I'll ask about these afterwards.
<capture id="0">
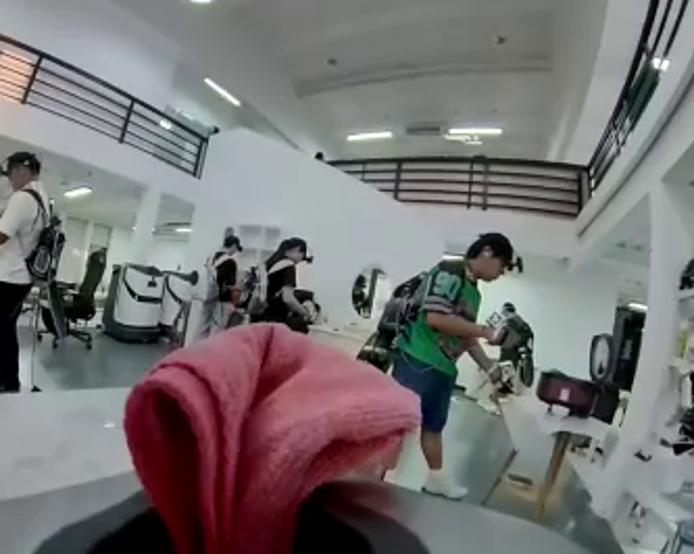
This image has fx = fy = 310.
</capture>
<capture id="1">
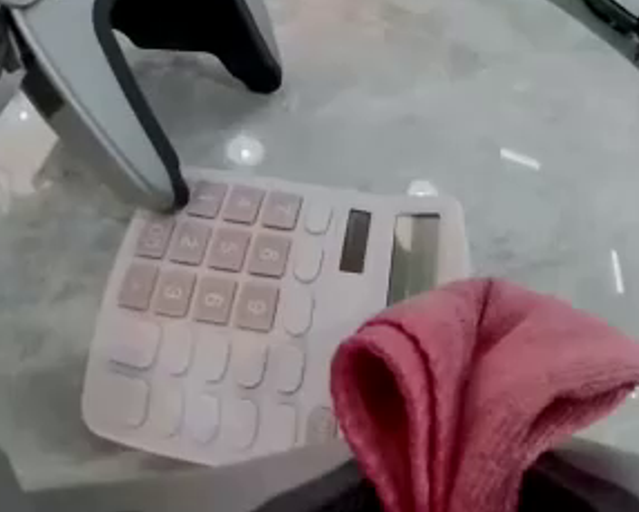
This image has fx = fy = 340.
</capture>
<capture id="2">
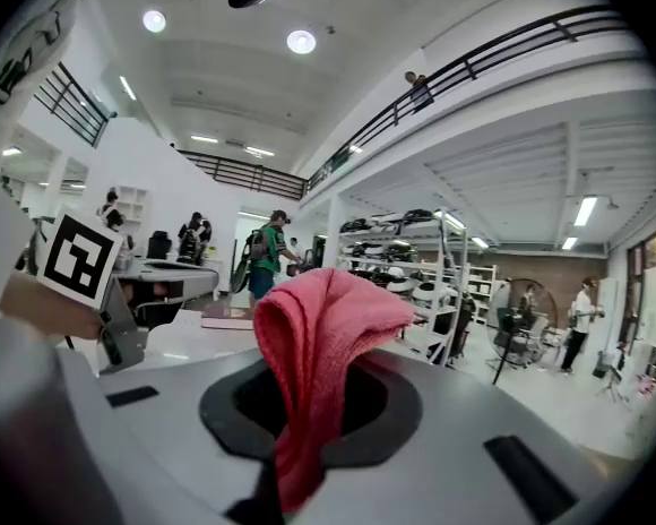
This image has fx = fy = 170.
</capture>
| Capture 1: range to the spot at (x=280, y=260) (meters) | 0.14 |
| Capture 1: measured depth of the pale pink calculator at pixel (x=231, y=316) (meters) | 0.14 |
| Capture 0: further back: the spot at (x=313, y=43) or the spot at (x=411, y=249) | spot at (x=313, y=43) |
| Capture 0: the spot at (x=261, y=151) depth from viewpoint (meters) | 4.01 |
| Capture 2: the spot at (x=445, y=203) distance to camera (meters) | 2.96 |
